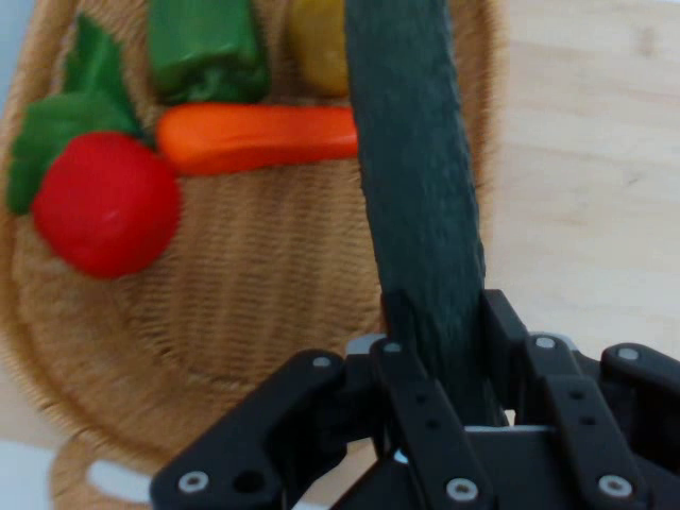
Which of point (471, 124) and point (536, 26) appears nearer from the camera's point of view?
point (471, 124)

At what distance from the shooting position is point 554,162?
1.320 feet

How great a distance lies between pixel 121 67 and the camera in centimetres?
40.4

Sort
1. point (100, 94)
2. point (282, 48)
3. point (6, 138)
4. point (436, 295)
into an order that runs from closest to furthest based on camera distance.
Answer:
point (436, 295)
point (6, 138)
point (100, 94)
point (282, 48)

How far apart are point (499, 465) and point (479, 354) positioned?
0.078 metres

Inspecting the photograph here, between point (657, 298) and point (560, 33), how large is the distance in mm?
181

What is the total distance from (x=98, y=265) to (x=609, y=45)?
34.3 cm

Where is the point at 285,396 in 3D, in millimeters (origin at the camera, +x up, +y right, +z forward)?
(-29, -11, 132)

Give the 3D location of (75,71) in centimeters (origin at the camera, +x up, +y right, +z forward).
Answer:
(10.7, -15.5, 37.9)

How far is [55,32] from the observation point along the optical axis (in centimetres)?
37.8

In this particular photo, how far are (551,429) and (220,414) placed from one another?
0.278 meters

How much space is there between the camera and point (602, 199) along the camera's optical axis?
0.394 m

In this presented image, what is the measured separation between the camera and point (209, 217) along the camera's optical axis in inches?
15.81

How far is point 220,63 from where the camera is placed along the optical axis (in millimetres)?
371

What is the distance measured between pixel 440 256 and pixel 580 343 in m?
0.223

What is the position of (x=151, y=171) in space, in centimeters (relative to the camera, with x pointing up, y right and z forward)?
(4.5, -10.2, 34.8)

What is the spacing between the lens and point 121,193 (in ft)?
1.100

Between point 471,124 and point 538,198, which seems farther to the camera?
point 538,198

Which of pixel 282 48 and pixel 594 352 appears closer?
pixel 594 352

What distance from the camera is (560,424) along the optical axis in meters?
0.112

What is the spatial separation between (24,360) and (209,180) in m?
0.149

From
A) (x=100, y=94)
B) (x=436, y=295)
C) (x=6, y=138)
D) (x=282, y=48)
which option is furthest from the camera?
(x=282, y=48)

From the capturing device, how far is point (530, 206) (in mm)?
396
